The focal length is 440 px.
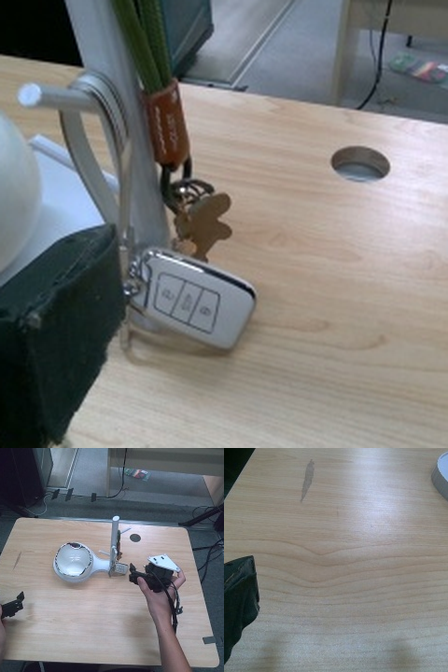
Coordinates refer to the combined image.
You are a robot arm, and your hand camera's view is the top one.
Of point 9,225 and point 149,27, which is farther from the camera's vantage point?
point 9,225

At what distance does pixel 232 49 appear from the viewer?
190.7cm

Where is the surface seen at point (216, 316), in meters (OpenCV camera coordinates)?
(-0.003, 0.049, 0.234)

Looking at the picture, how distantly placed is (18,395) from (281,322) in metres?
0.206

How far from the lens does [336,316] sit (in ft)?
0.844

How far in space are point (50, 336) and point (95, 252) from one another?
0.019 metres

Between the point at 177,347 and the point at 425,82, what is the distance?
1748mm

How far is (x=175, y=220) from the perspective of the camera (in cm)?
22.8

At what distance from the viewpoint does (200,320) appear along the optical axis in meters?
0.234

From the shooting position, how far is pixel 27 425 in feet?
0.218

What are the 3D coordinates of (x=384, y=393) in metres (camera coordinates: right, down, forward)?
(0.085, 0.089, 0.222)

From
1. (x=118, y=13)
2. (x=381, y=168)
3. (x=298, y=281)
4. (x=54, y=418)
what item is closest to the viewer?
(x=54, y=418)

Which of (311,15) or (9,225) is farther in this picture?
(311,15)

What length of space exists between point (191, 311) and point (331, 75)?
167.6cm

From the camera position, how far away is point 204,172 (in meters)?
0.360

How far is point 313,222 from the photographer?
314 mm

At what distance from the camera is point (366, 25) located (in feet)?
4.220
